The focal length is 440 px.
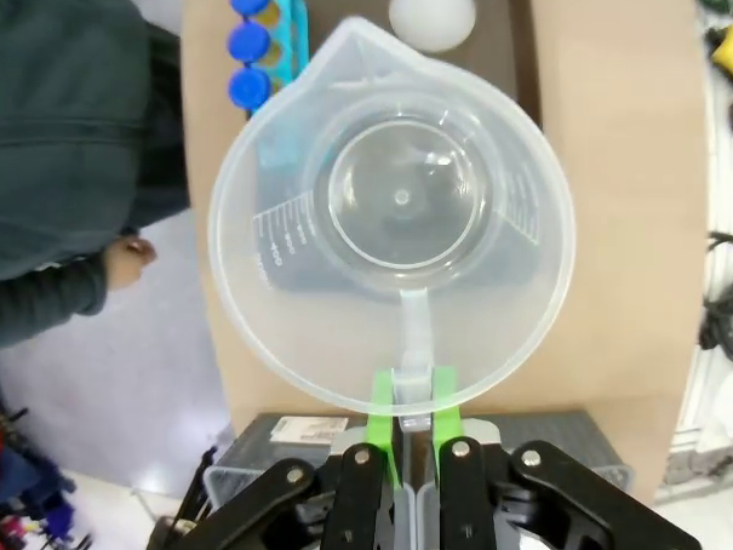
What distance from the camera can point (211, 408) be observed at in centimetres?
169.1

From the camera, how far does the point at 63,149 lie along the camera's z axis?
1.203 feet

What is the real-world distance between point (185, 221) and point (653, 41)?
4.913 ft

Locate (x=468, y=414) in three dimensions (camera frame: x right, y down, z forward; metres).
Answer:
(0.120, 0.166, 0.494)

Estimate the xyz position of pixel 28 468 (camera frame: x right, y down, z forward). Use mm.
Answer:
(-1956, 1102, 1812)

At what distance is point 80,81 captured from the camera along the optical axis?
35.4 cm

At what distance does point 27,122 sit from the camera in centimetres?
30.9

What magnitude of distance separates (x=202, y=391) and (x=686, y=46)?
72.02 inches

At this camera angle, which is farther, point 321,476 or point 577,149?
point 577,149

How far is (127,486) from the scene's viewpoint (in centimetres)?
194.0

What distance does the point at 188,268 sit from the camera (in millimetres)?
1543

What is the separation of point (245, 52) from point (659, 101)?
0.418 meters

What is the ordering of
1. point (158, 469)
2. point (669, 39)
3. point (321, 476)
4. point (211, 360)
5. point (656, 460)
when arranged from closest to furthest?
point (321, 476) → point (669, 39) → point (656, 460) → point (211, 360) → point (158, 469)

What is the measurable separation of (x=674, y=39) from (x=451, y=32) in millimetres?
262

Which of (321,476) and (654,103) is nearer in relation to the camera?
(321,476)

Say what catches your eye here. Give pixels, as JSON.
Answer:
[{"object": "clear measuring jug", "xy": [399, 212]}]

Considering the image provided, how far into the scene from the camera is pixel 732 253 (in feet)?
1.708

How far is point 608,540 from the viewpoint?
0.218ft
